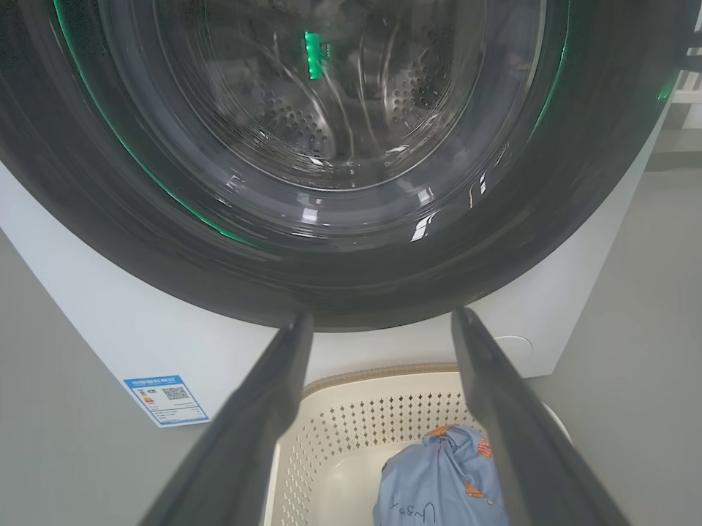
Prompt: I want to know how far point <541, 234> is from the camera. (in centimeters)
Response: About 30.1 cm.

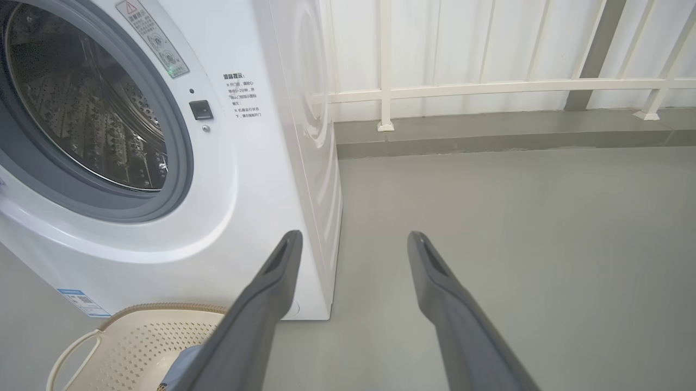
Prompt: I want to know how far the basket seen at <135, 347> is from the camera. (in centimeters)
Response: About 50.9 cm.

